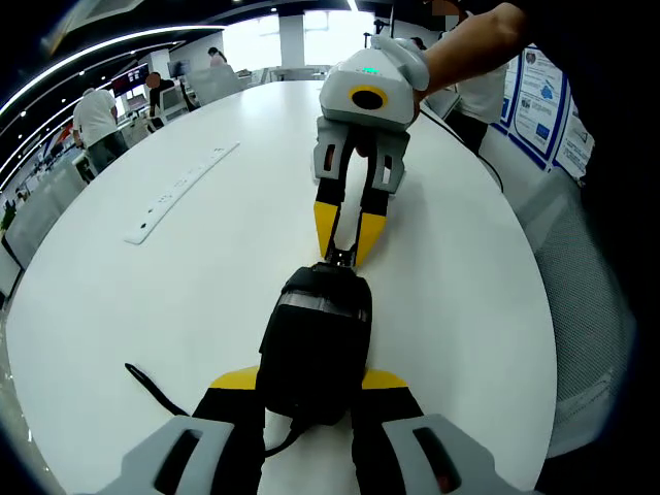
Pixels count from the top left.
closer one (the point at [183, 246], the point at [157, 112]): The point at [183, 246].
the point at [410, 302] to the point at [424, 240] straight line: 9 centimetres.
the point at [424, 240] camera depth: 23 centimetres.
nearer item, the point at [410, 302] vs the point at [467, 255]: The point at [410, 302].
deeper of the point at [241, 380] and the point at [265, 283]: The point at [265, 283].
